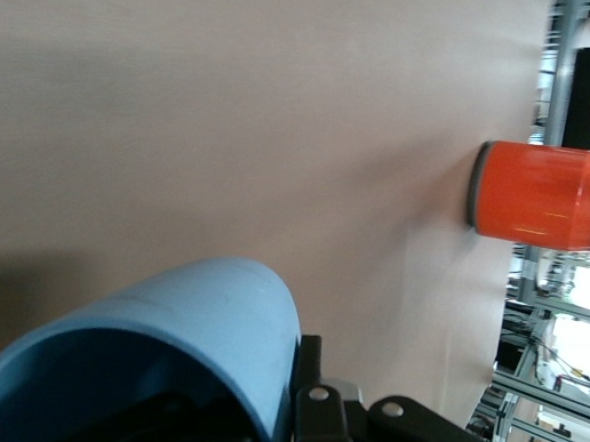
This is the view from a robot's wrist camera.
the surface at (357, 112) compared to the surface at (40, 105), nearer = the surface at (40, 105)
lens-to-cup @ (170, 320) distance = 4 in
distance from camera to the surface at (102, 294) = 10 in
